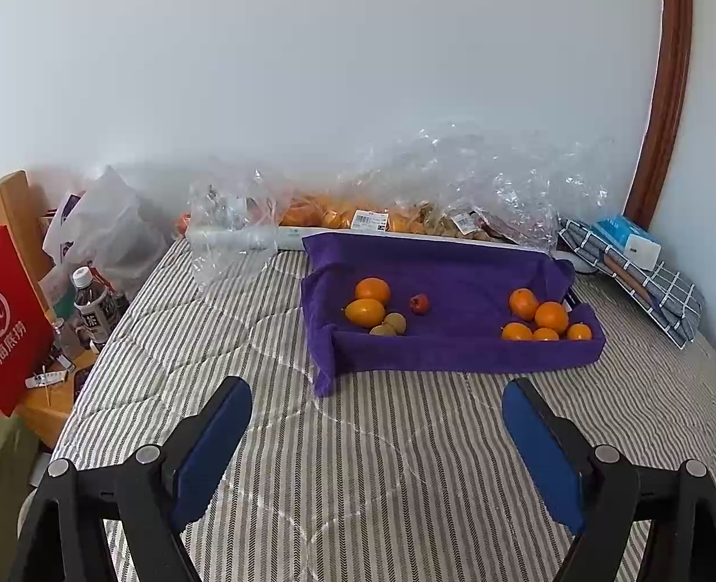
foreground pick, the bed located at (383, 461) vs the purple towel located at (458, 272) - the bed
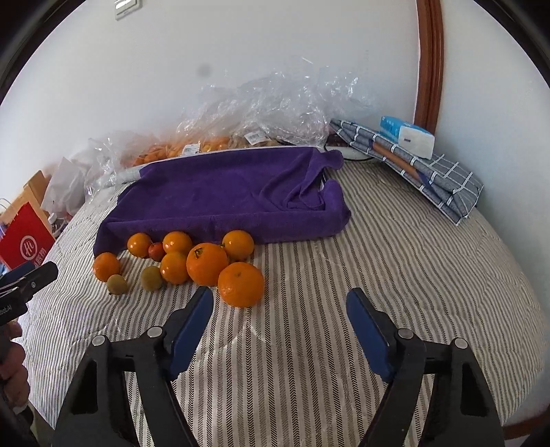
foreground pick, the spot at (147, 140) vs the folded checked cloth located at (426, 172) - the folded checked cloth located at (426, 172)
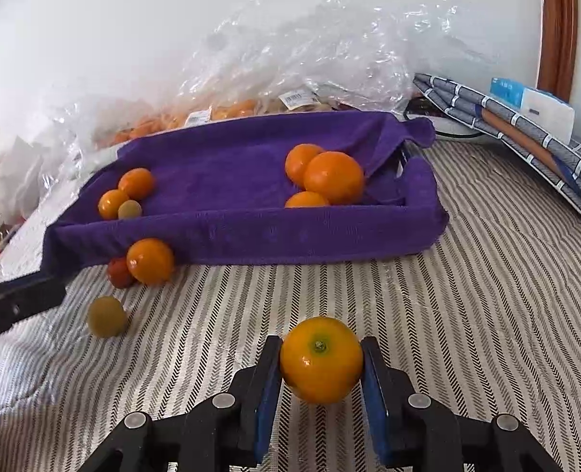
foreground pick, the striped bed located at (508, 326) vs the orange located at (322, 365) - the orange
